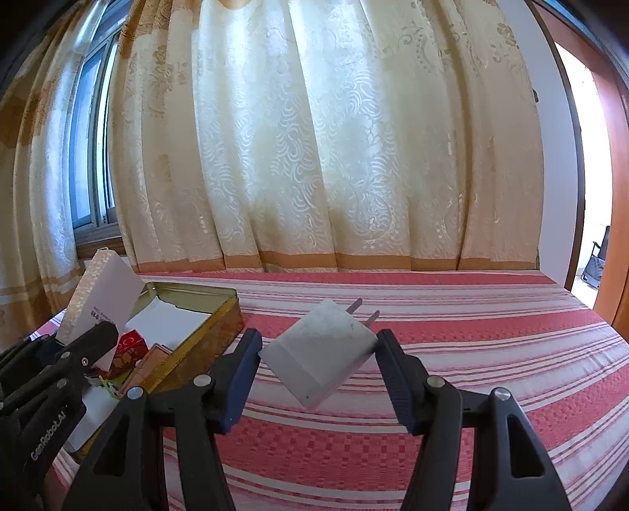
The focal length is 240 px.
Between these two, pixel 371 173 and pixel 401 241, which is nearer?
pixel 371 173

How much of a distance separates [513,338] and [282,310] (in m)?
0.34

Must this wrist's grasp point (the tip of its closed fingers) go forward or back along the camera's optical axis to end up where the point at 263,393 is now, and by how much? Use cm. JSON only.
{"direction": "forward", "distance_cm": 7.5}

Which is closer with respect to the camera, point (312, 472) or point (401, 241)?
point (312, 472)

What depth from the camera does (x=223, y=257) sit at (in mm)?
513

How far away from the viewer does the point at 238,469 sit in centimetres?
12.6

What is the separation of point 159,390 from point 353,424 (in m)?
0.17

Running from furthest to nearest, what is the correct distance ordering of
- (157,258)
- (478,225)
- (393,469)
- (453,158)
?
(157,258)
(478,225)
(453,158)
(393,469)

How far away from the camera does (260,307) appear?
0.37 m

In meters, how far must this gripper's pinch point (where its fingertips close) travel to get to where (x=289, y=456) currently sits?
0.10

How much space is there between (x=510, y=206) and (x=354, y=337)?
50.7 centimetres

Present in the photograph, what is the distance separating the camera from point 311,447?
0.488 ft

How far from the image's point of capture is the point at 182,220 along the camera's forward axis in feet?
1.57

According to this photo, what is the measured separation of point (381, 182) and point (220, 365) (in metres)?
0.40

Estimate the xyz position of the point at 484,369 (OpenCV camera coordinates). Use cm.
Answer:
(18.0, 10.6, 19.8)

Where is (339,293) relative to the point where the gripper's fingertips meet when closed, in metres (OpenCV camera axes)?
(0.035, 0.001, 0.268)

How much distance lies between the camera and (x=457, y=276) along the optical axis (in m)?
0.43

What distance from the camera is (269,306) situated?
0.37 metres

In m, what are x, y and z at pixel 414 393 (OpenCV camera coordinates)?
(0.032, 0.041, 0.069)

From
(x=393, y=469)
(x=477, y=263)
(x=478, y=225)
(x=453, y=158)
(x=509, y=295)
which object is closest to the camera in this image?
(x=393, y=469)

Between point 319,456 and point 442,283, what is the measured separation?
1.207 ft

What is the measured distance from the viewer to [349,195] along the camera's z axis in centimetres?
43.2

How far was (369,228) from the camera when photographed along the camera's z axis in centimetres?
45.0

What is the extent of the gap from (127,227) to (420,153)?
2.406 feet

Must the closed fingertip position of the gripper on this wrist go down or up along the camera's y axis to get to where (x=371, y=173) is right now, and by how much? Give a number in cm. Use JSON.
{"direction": "up", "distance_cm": 21.1}

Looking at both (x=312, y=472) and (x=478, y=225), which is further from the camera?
(x=478, y=225)

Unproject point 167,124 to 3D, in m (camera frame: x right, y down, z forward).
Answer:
(-0.334, -0.325, 0.385)
